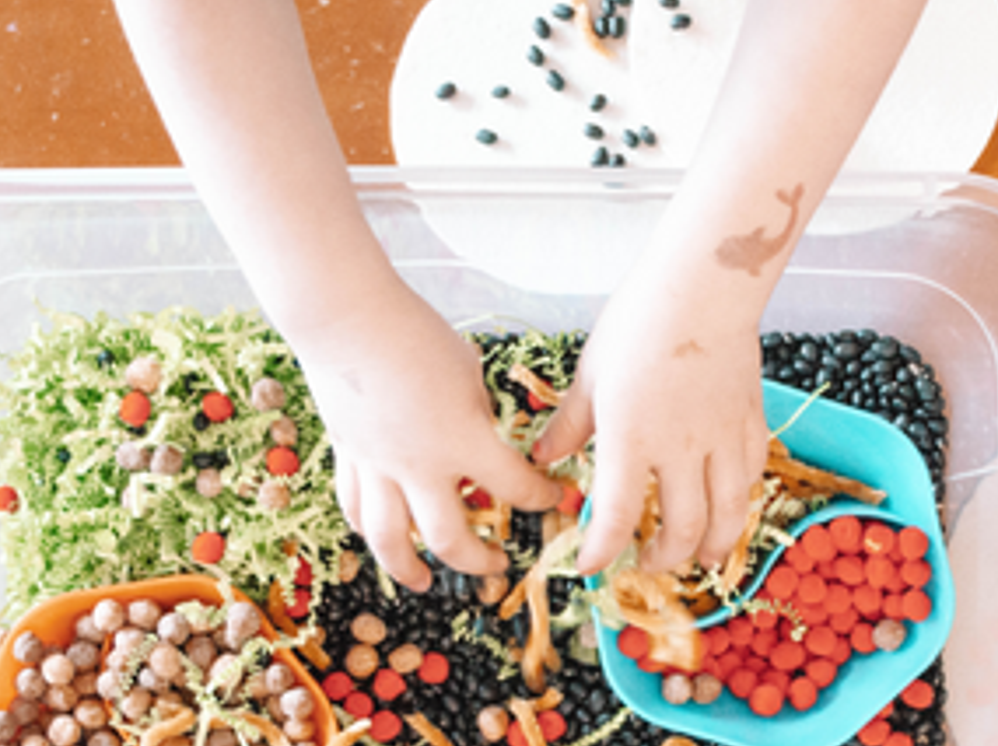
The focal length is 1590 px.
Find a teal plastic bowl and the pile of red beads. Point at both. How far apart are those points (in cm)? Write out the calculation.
Teal plastic bowl: at (859, 674), depth ≈ 62.5 cm
Pile of red beads: at (817, 614), depth ≈ 62.2 cm
Difference in the image plane ≈ 2.9 cm
Depth difference = 62.5 - 62.2 = 0.3 cm
Total distance = √(difference in the image plane² + depth difference²) = √(2.9² + 0.3²) = 2.9 cm
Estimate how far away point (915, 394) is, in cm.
64.0
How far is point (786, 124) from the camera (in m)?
0.437
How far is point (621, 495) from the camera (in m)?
0.466
